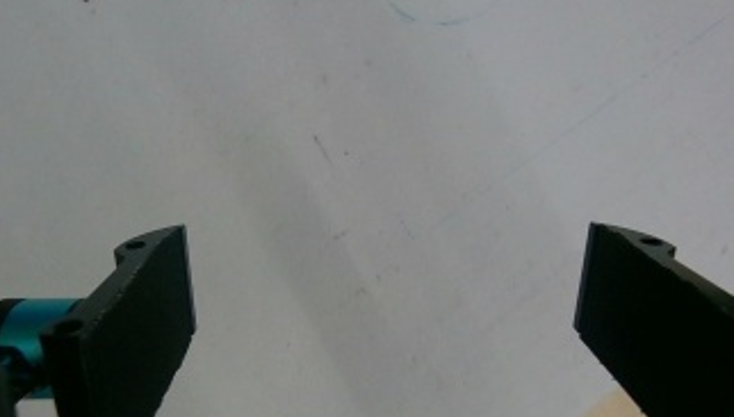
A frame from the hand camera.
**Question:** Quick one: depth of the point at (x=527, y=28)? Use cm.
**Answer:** about 24.7cm

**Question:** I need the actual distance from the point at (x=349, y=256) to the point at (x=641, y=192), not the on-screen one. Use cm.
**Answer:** about 15.4cm

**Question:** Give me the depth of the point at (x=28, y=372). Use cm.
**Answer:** about 6.6cm

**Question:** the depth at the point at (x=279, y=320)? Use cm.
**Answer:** about 21.9cm

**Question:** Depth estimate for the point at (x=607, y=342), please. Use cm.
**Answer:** about 9.7cm

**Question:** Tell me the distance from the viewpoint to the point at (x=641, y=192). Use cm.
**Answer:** about 26.2cm

